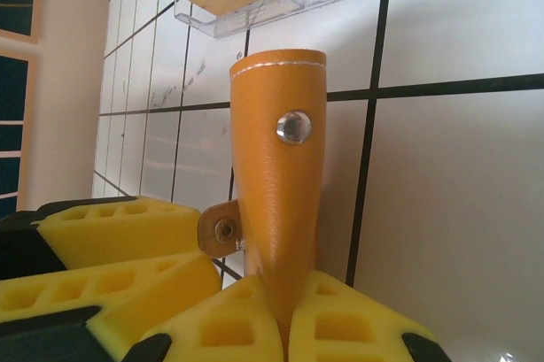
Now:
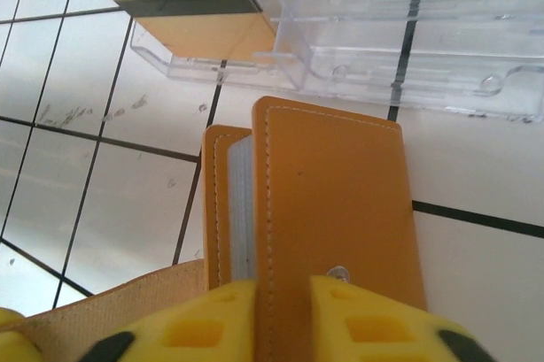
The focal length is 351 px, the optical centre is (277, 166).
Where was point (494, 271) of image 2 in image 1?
[503, 143]
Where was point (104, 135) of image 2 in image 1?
[183, 104]
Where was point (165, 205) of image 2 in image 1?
[221, 151]
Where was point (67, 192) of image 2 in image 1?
[168, 158]
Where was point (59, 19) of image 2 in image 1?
[154, 21]
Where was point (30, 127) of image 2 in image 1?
[146, 114]
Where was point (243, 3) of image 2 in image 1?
out of view
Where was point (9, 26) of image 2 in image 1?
[132, 38]
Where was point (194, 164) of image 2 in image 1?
hidden
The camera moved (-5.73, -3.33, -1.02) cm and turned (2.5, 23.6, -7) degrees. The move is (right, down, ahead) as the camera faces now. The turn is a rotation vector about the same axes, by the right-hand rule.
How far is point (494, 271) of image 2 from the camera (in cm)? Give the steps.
Match in image 1: (503, 143)
Lens distortion: small
With the camera's turn undone = (503, 143) rotated by (-2.5, -23.6, 7) degrees = (334, 176)
Shift in x = 334 - 494 = -160 px
Pixels from centre = 334 - 277 = 57 px
Depth = (focal length * move right - pixels from centre * move ahead) / shift = (351 * (-5.73) - 57 * (-1.02)) / (-160) = (-2011.23 - (-58.14)) / (-160) = -1953.09 / (-160) = 12.2 cm
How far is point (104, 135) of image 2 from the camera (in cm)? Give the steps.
Match in image 1: (183, 104)
Lens distortion: small
With the camera's turn undone = (183, 104) rotated by (-2.5, -23.6, 7) degrees = (9, 84)
Shift in x = 9 - 104 = -95 px
Pixels from centre = 9 - 277 = -268 px
Depth = (focal length * move right - pixels from centre * move ahead) / shift = (351 * (-5.73) - (-268) * (-1.02)) / (-95) = (-2011.23 - 273.36) / (-95) = -2284.59 / (-95) = 24.0 cm
